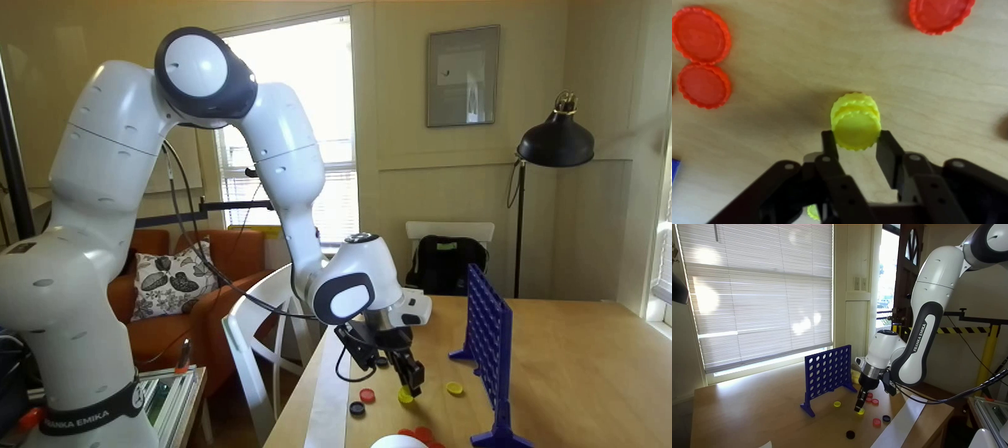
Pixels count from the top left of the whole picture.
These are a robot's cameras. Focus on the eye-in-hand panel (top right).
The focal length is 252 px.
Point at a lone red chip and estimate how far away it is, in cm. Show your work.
Position in the image: (942, 9)
Endpoints: (908, 12), (970, 12)
Size in pixels = 970 − 908 = 62 px
Physical size ≈ 3.1 cm
Distance = focal length × physical size / size in pixels = 252 × 3.1 / 62 = 12.6 cm
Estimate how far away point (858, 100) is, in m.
0.16
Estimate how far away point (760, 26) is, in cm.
14.2
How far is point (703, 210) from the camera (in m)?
0.25
